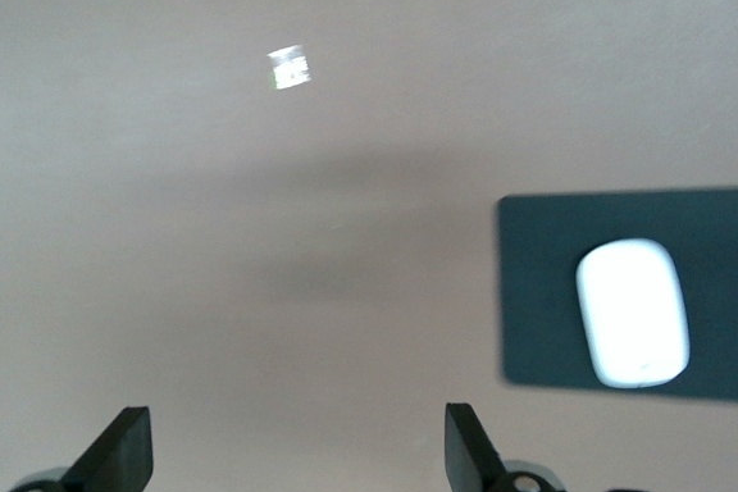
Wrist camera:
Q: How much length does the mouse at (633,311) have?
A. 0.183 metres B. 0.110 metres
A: B
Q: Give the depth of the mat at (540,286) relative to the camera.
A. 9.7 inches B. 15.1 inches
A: B
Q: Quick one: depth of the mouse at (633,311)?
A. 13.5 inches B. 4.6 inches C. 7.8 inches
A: A
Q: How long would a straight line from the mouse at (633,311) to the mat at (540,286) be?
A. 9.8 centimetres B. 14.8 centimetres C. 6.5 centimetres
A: C
